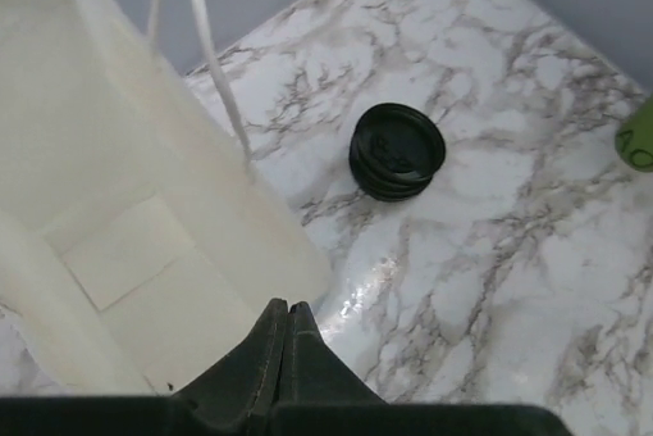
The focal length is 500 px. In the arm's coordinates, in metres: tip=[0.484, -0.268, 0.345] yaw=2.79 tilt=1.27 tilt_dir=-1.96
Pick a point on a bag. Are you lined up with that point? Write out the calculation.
Bag: at (106, 210)
Going straight down, the gripper lands at: (258, 409)
Error right in the picture ≈ -0.149 m
Error up in the picture ≈ 0.175 m
Picture right, in the arm's axes = (cos(yaw), sin(yaw)) = (cos(2.79), sin(2.79)) = (-0.939, 0.344)
Picture up, in the arm's axes = (-sin(yaw), cos(yaw)) = (-0.344, -0.939)
Move = error right × picture right + error up × picture up = -0.149 × (-0.939, 0.344) + 0.175 × (-0.344, -0.939) = (0.080, -0.216) m
Target = tip + move = (0.484, -0.268) + (0.080, -0.216) = (0.564, -0.484) m
Length of the move = √(0.080² + (-0.216)²) = 0.230 m
Lined up (within 0.02 m)? 0.230 ≥ 0.02, so no
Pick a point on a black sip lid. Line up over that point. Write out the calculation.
Black sip lid: at (397, 146)
Going straight down, the gripper lands at: (258, 409)
Error right in the picture ≈ 0.128 m
Error up in the picture ≈ 0.247 m
Picture right, in the arm's axes = (cos(yaw), sin(yaw)) = (cos(2.79), sin(2.79)) = (-0.939, 0.344)
Picture up, in the arm's axes = (-sin(yaw), cos(yaw)) = (-0.344, -0.939)
Move = error right × picture right + error up × picture up = 0.128 × (-0.939, 0.344) + 0.247 × (-0.344, -0.939) = (-0.205, -0.188) m
Target = tip + move = (0.484, -0.268) + (-0.205, -0.188) = (0.279, -0.456) m
Length of the move = √((-0.205)² + (-0.188)²) = 0.278 m
Lined up before the move (within 0.02 m)? 0.278 ≥ 0.02, so no
